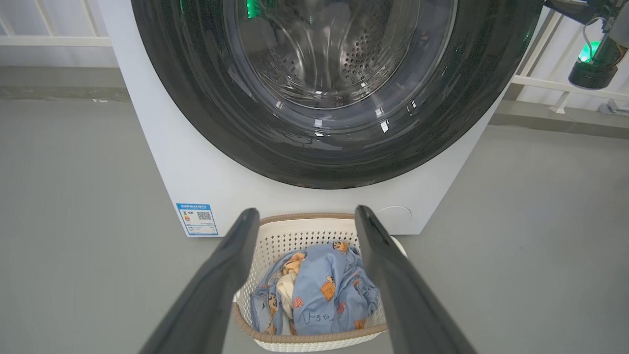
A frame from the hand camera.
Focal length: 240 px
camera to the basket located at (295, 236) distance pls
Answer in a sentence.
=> The basket located at (295, 236) sits 19.9 inches from the camera.
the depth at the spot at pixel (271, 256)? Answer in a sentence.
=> Looking through the camera, the spot at pixel (271, 256) is about 19.9 inches away.
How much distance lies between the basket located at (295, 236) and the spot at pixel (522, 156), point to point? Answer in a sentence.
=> Between the basket located at (295, 236) and the spot at pixel (522, 156), the distance is 44.2 inches.
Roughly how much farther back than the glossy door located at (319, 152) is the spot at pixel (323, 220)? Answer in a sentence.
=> The difference in camera distance, the spot at pixel (323, 220) minus the glossy door located at (319, 152), is 4.0 inches.
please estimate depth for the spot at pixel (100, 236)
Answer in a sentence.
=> The spot at pixel (100, 236) appears at a camera distance of 21.3 inches.
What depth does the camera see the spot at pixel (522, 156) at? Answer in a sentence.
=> The spot at pixel (522, 156) has a depth from the camera of 40.8 inches.
